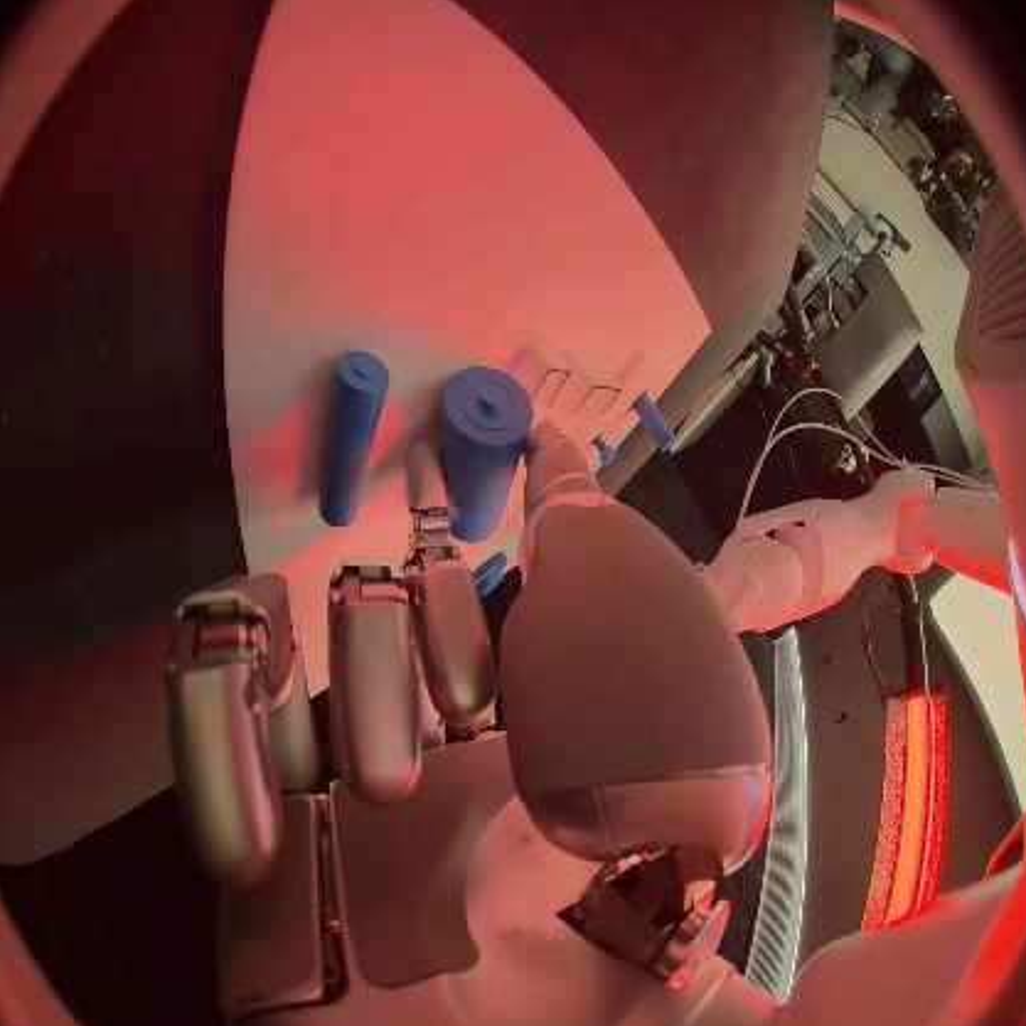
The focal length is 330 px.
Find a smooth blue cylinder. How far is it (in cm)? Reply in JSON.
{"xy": [360, 380], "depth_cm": 7.6}
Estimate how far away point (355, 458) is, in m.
0.090
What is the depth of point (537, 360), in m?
0.130
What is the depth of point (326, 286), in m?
0.062
